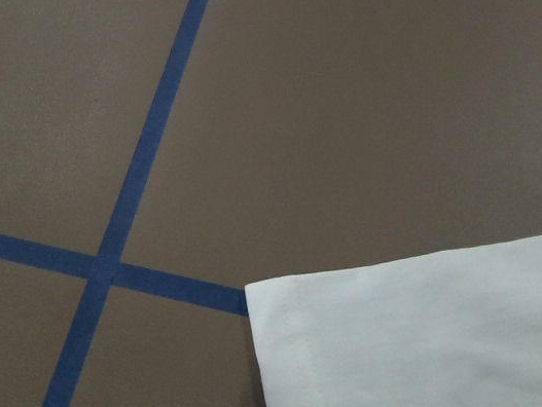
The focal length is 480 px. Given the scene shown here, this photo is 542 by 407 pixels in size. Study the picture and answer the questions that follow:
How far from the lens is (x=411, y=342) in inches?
7.40

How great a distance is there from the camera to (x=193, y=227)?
0.20 meters

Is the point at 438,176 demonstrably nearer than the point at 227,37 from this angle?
Yes

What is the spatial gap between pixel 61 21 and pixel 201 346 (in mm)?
178

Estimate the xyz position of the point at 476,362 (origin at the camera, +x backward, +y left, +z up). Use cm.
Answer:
(-18.6, -7.9, -6.1)

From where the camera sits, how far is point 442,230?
20.6 centimetres

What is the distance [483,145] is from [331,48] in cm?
8.6

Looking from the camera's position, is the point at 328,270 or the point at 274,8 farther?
the point at 274,8

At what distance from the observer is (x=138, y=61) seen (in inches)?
9.20

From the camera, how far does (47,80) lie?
22.8 cm

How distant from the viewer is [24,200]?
0.20m

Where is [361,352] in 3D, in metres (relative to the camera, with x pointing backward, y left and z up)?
(-0.186, -0.035, -0.057)

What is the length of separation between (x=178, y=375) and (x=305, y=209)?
85mm

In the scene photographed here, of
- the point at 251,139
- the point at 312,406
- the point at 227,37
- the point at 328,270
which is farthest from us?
the point at 227,37

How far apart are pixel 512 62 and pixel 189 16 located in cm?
16.5

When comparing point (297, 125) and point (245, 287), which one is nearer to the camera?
point (245, 287)

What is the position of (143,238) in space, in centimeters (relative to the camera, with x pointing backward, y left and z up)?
(-20.0, 5.4, -1.5)

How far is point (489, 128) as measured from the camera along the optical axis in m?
0.23

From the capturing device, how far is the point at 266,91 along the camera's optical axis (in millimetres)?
230

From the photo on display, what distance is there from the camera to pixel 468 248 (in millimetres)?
204

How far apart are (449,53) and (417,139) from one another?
0.05 m

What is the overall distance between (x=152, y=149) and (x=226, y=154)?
1.33 inches

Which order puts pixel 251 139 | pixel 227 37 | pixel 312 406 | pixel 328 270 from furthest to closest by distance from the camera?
pixel 227 37, pixel 251 139, pixel 328 270, pixel 312 406
